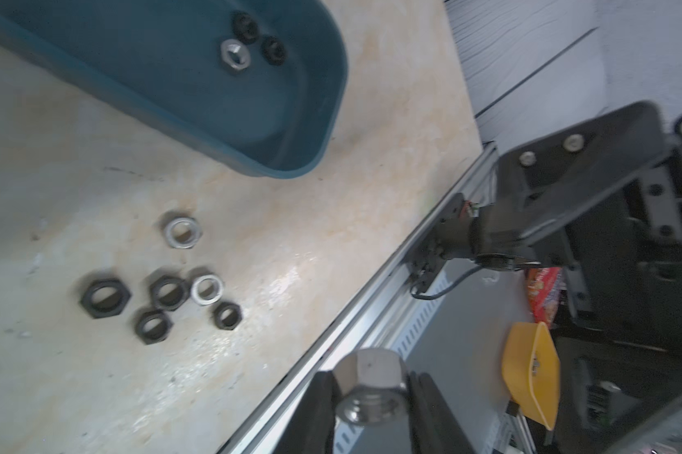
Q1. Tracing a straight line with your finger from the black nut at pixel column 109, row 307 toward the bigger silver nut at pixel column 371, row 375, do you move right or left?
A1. Right.

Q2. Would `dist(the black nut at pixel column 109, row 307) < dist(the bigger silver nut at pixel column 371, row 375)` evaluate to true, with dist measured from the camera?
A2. No.

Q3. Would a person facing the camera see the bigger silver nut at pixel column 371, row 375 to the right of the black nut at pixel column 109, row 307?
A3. No.

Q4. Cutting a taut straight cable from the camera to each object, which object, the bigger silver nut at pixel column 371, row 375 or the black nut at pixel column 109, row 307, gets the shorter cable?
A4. The bigger silver nut.

